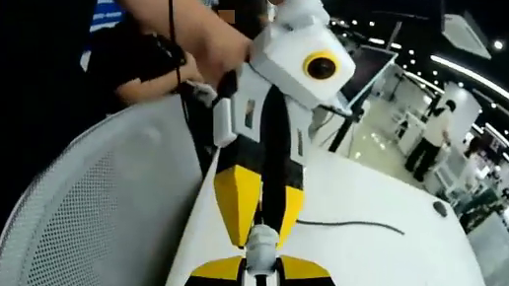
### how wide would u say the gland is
1.8 centimetres

